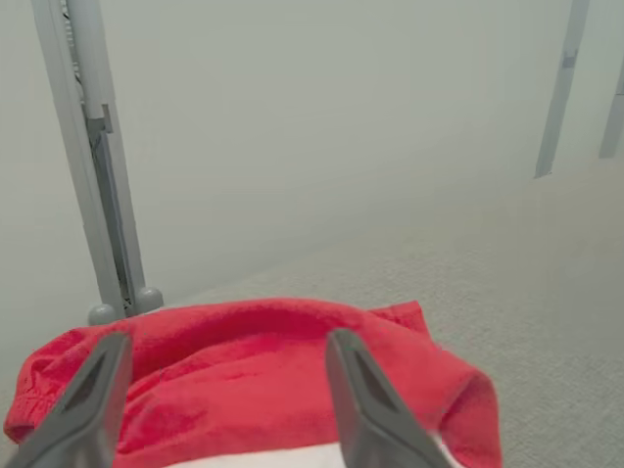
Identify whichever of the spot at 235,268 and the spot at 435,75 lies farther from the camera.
the spot at 435,75

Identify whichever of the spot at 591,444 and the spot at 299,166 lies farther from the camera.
the spot at 299,166

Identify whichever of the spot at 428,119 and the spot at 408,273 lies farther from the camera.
the spot at 428,119

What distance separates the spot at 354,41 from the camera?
around 783 mm

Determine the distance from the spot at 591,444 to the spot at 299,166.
around 617 mm

